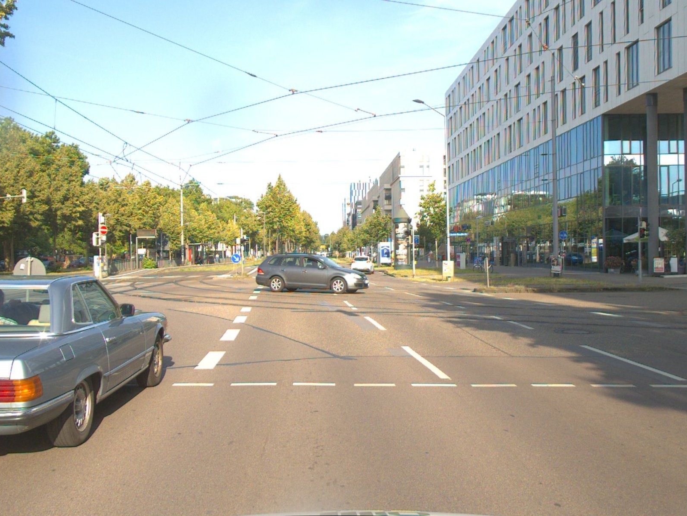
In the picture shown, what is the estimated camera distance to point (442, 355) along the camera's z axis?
10323mm

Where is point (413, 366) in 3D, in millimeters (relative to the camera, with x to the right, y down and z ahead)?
(934, 1384, 9312)

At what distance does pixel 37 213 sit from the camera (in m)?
64.2

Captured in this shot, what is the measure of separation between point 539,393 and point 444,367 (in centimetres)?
185

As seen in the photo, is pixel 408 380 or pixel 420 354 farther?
pixel 420 354

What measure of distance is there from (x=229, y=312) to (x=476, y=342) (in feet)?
26.0

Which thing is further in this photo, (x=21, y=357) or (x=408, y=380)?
(x=408, y=380)

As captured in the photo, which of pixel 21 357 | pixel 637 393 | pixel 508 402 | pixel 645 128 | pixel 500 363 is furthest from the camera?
pixel 645 128

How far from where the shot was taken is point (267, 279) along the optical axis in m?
27.4

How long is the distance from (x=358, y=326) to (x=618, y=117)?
41995 millimetres

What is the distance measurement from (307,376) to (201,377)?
1310 mm

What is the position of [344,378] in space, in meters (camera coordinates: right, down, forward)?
(0.01, 1.39, 8.41)

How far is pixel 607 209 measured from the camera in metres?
49.3

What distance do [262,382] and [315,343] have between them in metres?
3.43

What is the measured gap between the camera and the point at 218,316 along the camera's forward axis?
16.5m

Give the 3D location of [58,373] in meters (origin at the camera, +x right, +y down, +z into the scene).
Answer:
(-1.98, 0.77, 4.81)

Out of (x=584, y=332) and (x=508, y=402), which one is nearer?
(x=508, y=402)

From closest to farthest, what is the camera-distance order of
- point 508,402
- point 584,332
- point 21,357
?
point 21,357
point 508,402
point 584,332

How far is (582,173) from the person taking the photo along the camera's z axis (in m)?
52.8

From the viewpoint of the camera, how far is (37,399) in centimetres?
457

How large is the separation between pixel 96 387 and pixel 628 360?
24.2 feet

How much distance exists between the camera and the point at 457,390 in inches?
305

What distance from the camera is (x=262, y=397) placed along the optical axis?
7.38 meters
